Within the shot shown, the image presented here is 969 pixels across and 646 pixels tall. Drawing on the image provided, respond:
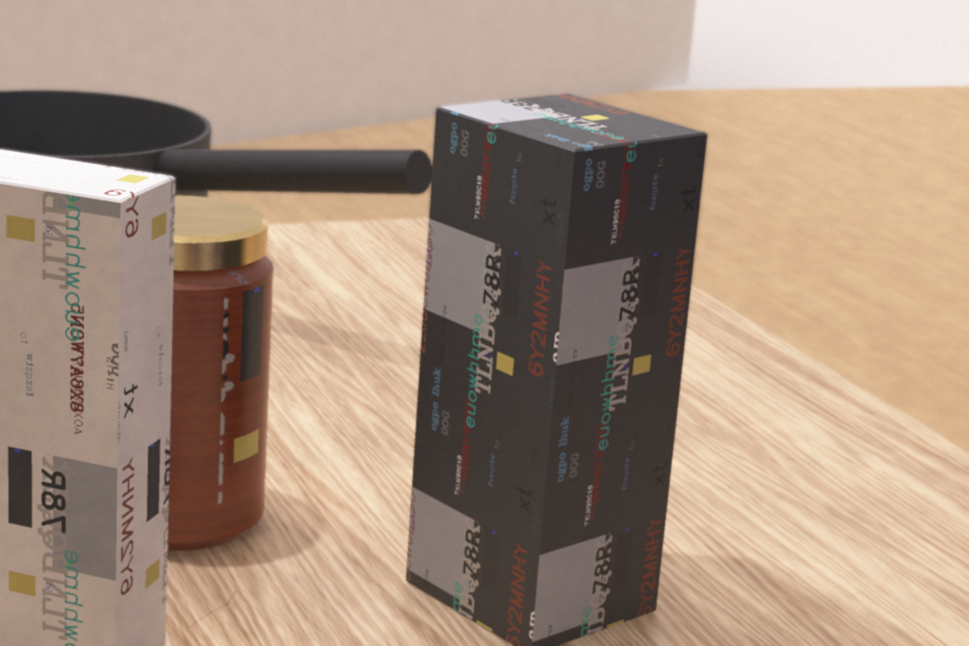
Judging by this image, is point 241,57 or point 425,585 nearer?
point 425,585

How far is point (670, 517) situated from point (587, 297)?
0.644 ft

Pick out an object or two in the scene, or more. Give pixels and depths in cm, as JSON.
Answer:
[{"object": "box", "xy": [551, 361], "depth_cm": 67.6}]

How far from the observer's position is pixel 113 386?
62.8 centimetres

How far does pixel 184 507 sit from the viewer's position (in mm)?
762

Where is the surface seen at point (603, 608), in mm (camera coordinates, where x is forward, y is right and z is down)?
(730, 45, 109)

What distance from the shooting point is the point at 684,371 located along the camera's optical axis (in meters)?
1.030

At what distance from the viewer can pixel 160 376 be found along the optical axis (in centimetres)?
65.7

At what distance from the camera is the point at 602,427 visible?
0.700 m

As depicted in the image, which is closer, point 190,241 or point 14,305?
point 14,305

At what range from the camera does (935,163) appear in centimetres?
528.8

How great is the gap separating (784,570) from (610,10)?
16.759 feet

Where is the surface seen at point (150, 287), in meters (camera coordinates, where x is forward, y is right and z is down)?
(0.639, -0.111, -0.012)

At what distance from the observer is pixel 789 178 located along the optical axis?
498.8 cm

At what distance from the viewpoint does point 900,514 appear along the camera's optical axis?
2.830 ft

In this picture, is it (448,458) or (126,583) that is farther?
(448,458)

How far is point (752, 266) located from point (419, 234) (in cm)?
297.4

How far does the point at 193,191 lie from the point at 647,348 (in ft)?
1.379
